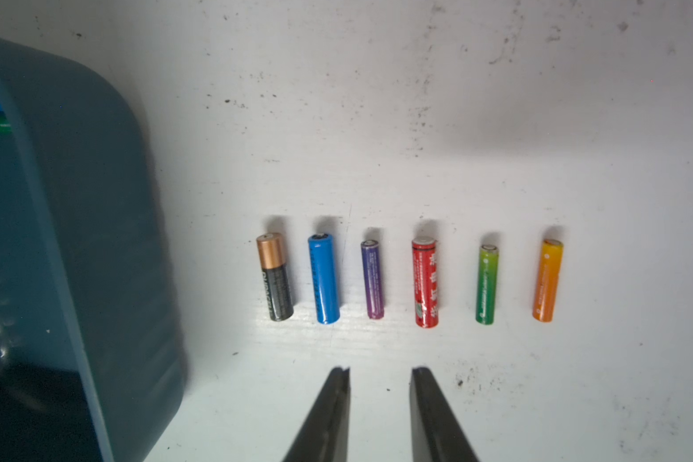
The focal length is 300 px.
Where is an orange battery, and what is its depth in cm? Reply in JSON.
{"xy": [553, 248], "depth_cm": 15.8}
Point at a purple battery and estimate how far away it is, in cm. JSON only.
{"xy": [370, 252], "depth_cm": 16.6}
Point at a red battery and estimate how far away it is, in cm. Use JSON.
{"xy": [423, 244], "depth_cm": 16.0}
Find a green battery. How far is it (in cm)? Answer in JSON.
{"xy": [488, 254], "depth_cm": 16.1}
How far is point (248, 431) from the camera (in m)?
0.217
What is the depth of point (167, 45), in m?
0.155
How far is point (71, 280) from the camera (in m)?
0.119
